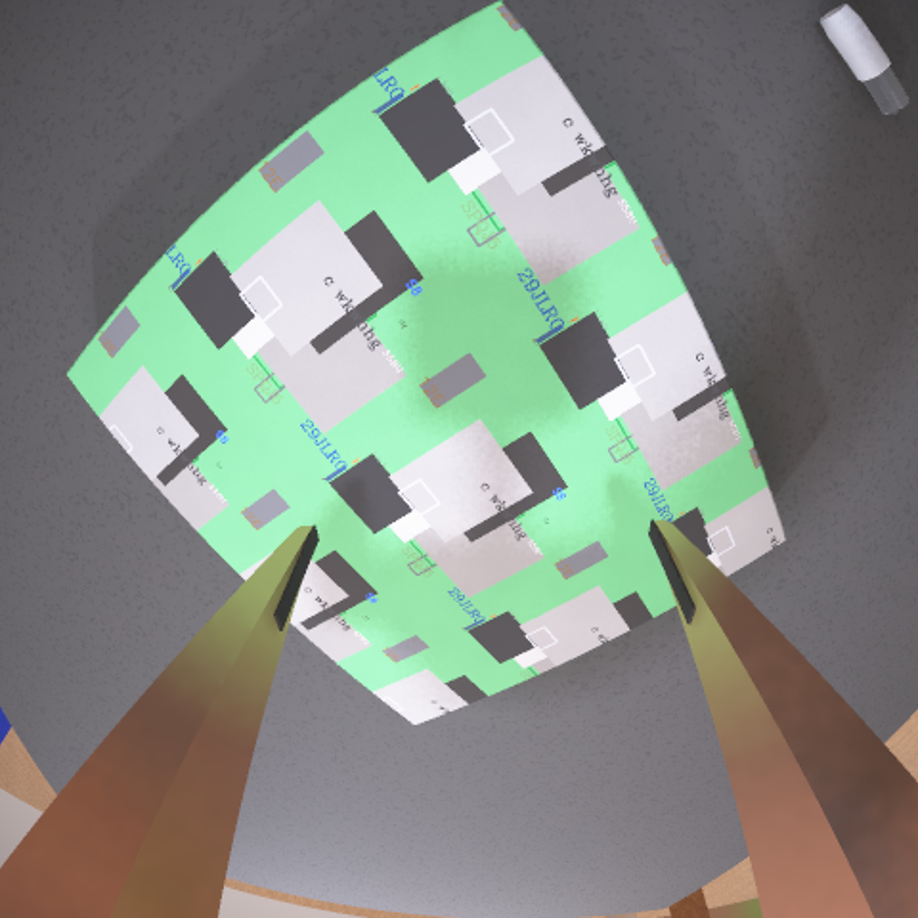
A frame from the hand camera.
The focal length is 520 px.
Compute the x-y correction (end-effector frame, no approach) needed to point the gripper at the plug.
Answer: 12.5 cm right and 13.3 cm up.
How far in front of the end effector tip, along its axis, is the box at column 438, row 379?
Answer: Looks like 4.5 cm.
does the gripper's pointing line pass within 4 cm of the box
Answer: yes
